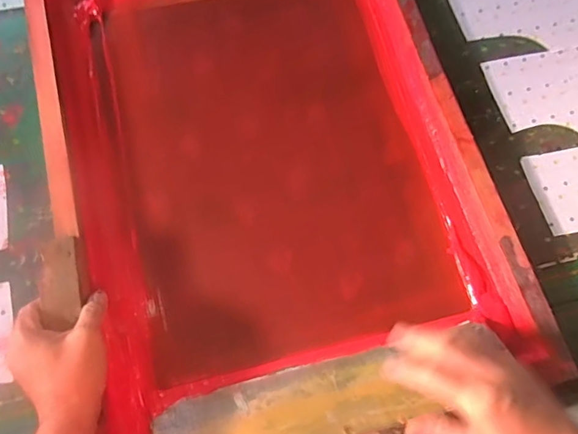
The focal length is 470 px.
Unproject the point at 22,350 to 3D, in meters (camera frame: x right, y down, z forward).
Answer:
(-0.256, 0.128, 0.435)

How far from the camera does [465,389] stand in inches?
16.42

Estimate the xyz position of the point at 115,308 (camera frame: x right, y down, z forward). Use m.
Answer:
(-0.204, 0.107, 0.538)

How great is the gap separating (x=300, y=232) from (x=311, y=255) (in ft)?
0.104

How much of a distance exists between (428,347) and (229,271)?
9.22 inches

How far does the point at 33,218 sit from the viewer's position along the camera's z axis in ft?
1.854

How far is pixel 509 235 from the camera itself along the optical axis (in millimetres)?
578

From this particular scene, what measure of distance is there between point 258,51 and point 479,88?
1.046 feet

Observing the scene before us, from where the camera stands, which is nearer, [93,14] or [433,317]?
[433,317]

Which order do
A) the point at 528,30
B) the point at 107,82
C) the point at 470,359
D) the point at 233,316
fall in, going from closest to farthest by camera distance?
the point at 470,359 < the point at 233,316 < the point at 107,82 < the point at 528,30

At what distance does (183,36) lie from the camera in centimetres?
64.5

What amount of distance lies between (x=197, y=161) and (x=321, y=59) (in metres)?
0.232

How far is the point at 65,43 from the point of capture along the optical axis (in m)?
0.632

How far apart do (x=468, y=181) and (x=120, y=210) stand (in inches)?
17.10

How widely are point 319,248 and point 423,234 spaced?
0.136 metres

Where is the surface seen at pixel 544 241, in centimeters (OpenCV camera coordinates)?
(32.9, 3.1, 63.4)

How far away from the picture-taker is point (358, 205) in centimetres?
59.1

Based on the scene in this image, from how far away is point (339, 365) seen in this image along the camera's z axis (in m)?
0.526

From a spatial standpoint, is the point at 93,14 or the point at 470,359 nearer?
the point at 470,359

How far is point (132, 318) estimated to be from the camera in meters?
0.539

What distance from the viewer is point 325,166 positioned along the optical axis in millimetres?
605

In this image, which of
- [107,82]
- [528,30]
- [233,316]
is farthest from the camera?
[528,30]

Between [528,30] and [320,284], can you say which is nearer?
[320,284]
